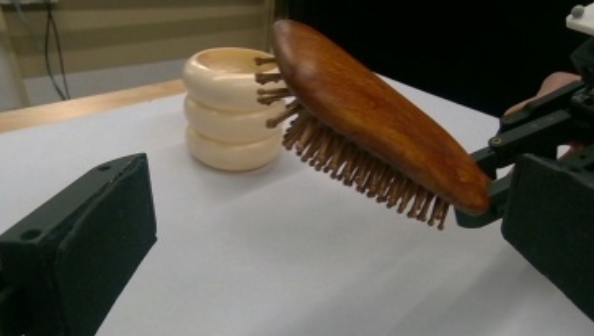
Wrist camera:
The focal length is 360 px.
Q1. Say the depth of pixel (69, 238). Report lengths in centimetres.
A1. 5.9 centimetres

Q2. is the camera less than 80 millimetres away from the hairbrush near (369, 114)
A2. no

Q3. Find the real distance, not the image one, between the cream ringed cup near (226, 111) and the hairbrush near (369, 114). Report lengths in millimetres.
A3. 203 millimetres

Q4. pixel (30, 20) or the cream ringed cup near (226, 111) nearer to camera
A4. the cream ringed cup near (226, 111)

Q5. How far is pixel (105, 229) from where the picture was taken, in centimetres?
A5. 6.9 centimetres

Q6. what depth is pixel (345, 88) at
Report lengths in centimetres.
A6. 13.8 centimetres

